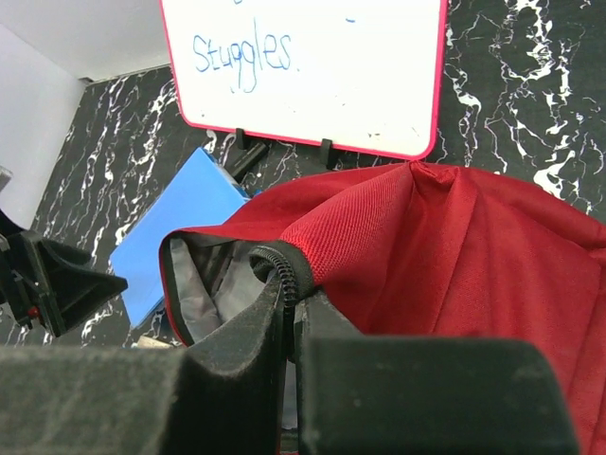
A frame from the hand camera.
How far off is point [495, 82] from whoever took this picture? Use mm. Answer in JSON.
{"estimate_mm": 480}
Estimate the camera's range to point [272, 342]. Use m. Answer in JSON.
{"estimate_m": 0.081}
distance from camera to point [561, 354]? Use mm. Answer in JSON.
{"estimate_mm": 281}
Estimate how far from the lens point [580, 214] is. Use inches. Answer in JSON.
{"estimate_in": 12.9}
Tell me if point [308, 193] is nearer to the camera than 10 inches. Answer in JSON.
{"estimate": false}
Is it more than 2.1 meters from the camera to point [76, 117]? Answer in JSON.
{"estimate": false}
